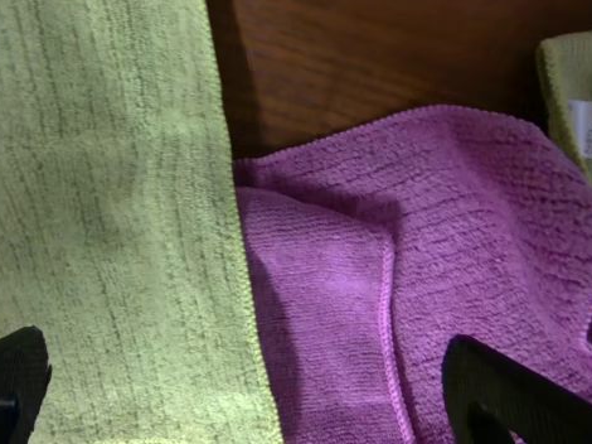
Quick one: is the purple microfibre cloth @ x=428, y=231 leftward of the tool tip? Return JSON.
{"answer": false}

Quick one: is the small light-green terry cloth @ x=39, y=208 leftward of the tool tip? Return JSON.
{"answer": true}

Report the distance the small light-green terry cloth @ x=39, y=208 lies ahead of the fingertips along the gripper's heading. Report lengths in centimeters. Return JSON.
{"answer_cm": 9.3}

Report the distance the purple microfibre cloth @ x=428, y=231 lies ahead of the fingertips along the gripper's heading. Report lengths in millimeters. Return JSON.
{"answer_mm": 81}

